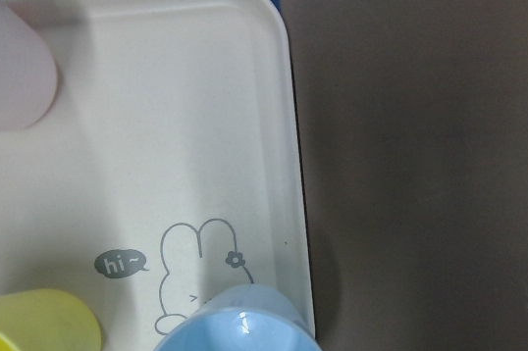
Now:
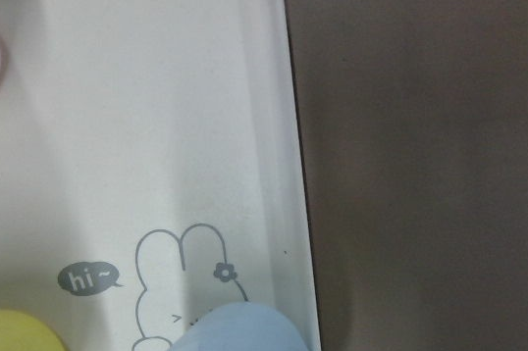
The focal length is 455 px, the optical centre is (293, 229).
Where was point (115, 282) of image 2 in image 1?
[142, 267]
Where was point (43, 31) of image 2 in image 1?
[91, 59]
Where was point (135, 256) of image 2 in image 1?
[161, 245]
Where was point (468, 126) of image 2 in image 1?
[437, 141]
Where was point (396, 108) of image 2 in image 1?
[378, 125]
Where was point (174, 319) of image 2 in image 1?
[191, 298]
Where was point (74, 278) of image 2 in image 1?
[108, 264]
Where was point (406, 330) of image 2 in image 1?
[387, 311]
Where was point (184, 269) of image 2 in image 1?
[201, 256]
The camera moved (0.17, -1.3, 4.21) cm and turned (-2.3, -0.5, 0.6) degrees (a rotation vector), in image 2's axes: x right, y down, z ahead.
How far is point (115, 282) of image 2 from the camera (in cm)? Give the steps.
Same point in image 1: (142, 267)
Lens distortion: small
With the camera's turn undone = (142, 267) rotated by (2.3, 0.5, -0.6) degrees = (147, 250)
Parallax in x = 147 - 115 = 32 px
Pixels from centre = 147 - 293 = -146 px
Depth = (focal length · move right - pixels from centre · move ahead) / parallax = (455 · 0.17 - (-146) · 4.21) / 32 = (77.35 - (-614.66)) / 32 = 692.01 / 32 = 21.6 cm
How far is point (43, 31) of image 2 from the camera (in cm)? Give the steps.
Same point in image 1: (91, 59)
Lens distortion: small
With the camera's turn undone = (91, 59) rotated by (2.3, 0.5, -0.6) degrees = (91, 41)
Parallax in x = 91 - 43 = 48 px
Pixels from centre = 91 - 293 = -202 px
Depth = (focal length · move right - pixels from centre · move ahead) / parallax = (455 · 0.17 - (-202) · 4.21) / 48 = (77.35 - (-850.42)) / 48 = 927.77 / 48 = 19.3 cm
